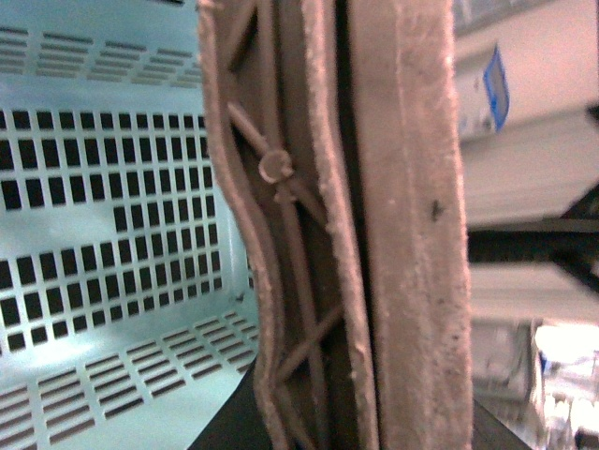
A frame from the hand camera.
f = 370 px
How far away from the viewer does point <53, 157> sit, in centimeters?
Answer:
25.9
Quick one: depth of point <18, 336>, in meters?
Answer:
0.264
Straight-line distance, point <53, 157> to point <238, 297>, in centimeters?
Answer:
19.3
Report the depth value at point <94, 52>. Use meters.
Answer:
0.221
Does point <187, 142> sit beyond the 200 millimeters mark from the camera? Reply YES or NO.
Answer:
YES
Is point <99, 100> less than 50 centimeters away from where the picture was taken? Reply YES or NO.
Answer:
YES
